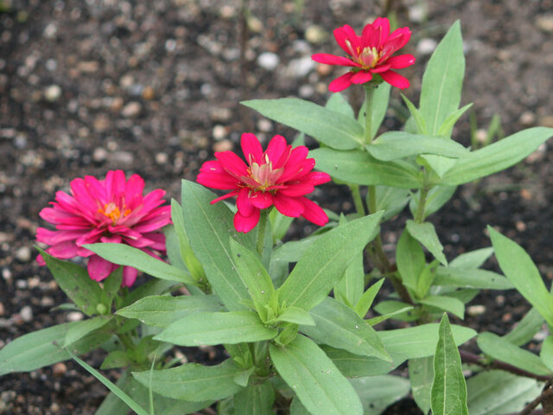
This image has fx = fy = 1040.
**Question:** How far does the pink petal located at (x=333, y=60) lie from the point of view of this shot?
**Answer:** 44.1 centimetres

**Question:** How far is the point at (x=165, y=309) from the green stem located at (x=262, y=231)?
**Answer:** 5.1 centimetres

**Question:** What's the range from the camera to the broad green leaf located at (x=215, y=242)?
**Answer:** 42.7 centimetres

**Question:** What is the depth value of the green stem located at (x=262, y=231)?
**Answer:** 42.3 centimetres

